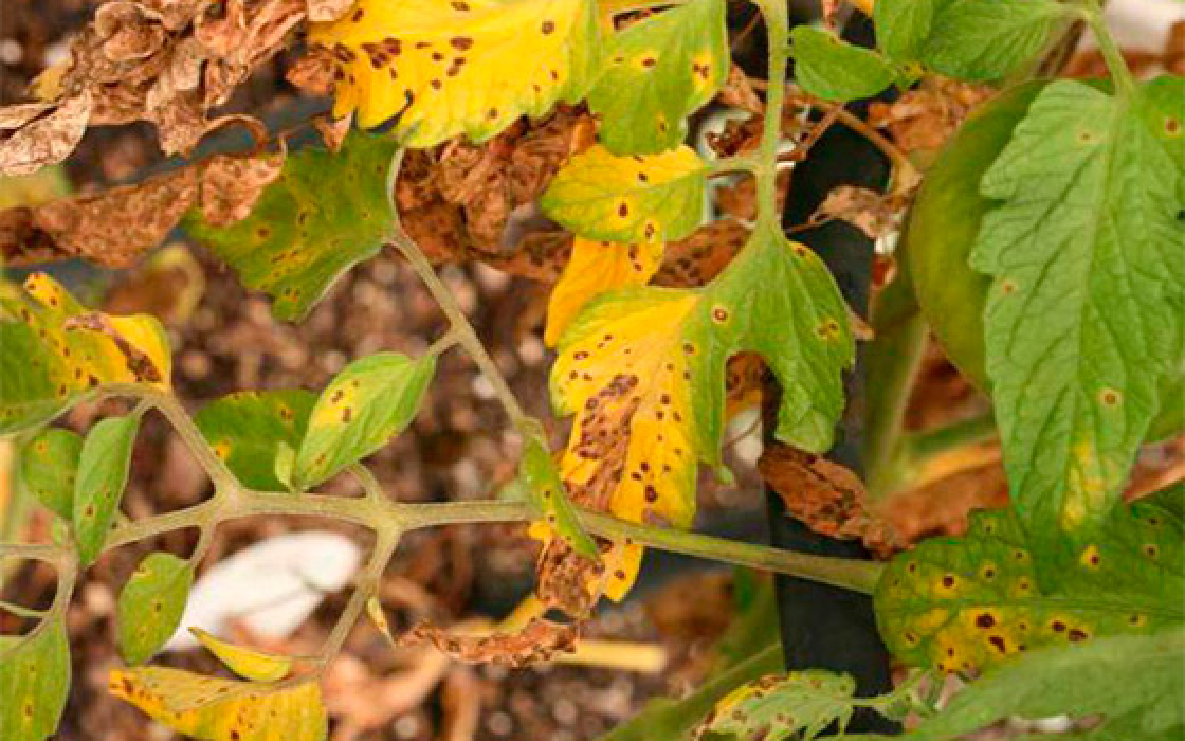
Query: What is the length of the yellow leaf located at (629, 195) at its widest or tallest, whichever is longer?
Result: 3.2 cm.
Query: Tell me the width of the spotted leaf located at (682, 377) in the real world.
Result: 4.8 cm.
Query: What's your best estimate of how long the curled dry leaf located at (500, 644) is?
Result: 3.6 cm.
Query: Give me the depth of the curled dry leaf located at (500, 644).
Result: 57.7 cm.
